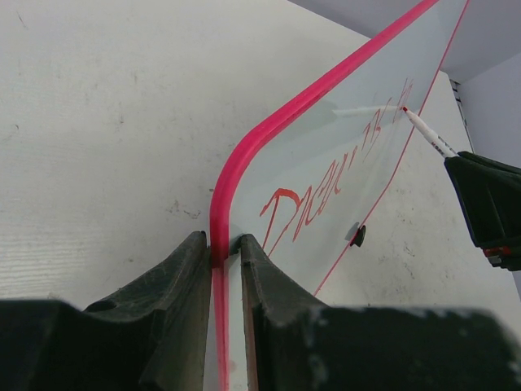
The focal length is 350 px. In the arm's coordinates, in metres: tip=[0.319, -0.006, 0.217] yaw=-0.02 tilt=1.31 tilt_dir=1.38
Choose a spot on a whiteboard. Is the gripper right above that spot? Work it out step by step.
Whiteboard: at (310, 166)
Spot straight below the gripper: (106, 290)
Gap right in the picture ~ 0.045 m
Gap up in the picture ~ 0.043 m
Picture right, in the arm's axes = (cos(yaw), sin(yaw)) = (cos(-0.02), sin(-0.02)) = (1.000, -0.020)
Picture up, in the arm's axes = (-sin(yaw), cos(yaw)) = (0.020, 1.000)
Move = gap right * picture right + gap up * picture up = 0.045 * (1.000, -0.020) + 0.043 * (0.020, 1.000) = (0.046, 0.042) m
Target = tip + move = (0.319, -0.006) + (0.046, 0.042) = (0.365, 0.036) m
Length of the move = sqrt(0.046**2 + 0.042**2) = 0.062 m
Lined up (within 0.02 m)? 0.062 >= 0.02, so no
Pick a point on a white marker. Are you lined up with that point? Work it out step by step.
White marker: at (442, 147)
Spot straight below the gripper: (106, 290)
Gap right in the picture ~ 0.236 m
Gap up in the picture ~ 0.125 m
Picture right, in the arm's axes = (cos(yaw), sin(yaw)) = (cos(-0.02), sin(-0.02)) = (1.000, -0.020)
Picture up, in the arm's axes = (-sin(yaw), cos(yaw)) = (0.020, 1.000)
Move = gap right * picture right + gap up * picture up = 0.236 * (1.000, -0.020) + 0.125 * (0.020, 1.000) = (0.238, 0.120) m
Target = tip + move = (0.319, -0.006) + (0.238, 0.120) = (0.557, 0.114) m
Length of the move = sqrt(0.238**2 + 0.120**2) = 0.267 m
Lined up (within 0.02 m)? 0.267 >= 0.02, so no
